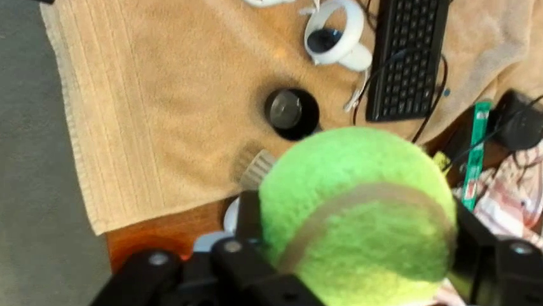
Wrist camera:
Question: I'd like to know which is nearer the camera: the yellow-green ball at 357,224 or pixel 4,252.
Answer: The yellow-green ball at 357,224 is closest.

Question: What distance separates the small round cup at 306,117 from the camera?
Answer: I'd say 75.5 centimetres.

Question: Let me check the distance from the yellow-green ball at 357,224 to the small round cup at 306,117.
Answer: 63.0 centimetres or so.

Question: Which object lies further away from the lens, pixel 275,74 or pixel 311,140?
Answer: My answer is pixel 275,74.

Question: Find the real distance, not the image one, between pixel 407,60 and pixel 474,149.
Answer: The distance is about 27.1 centimetres.

